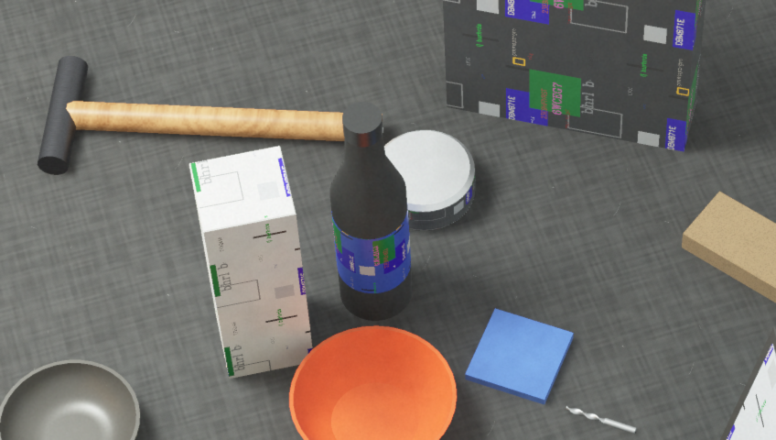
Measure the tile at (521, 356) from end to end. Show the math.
True size ≈ 6.8 cm
Endpoints: (479, 343), (559, 369)
Size in the image = √((559 - 479)² + (369 - 343)²) = 84 px
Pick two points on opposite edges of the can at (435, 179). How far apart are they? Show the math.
True size ≈ 8.6 cm
Endpoints: (420, 130), (450, 223)
Size in the image = √((450 - 420)² + (223 - 130)²) = 98 px
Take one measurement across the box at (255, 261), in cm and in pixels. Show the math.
True size ≈ 7.1 cm
Endpoints: (208, 270), (300, 254)
Size in the image = √((300 - 208)² + (270 - 254)²) = 93 px
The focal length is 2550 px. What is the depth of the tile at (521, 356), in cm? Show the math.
Distance = focal length · true size / size in the image = 2550 · 6.8 / 84 = 206.4 cm
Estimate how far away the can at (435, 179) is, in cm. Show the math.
Distance = focal length · true size / size in the image = 2550 · 8.6 / 98 = 223.8 cm
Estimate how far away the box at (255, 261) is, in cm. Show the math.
Distance = focal length · true size / size in the image = 2550 · 7.1 / 93 = 194.7 cm
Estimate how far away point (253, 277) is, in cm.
194.8
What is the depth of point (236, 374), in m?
2.051
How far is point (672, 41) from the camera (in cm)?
205.5
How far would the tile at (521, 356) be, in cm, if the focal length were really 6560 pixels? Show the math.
Distance = focal length · true size / size in the image = 6560 · 6.8 / 84 = 531.0 cm
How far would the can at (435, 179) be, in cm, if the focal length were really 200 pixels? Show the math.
Distance = focal length · true size / size in the image = 200 · 8.6 / 98 = 17.6 cm
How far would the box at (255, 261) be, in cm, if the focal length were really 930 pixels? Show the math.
Distance = focal length · true size / size in the image = 930 · 7.1 / 93 = 71.0 cm
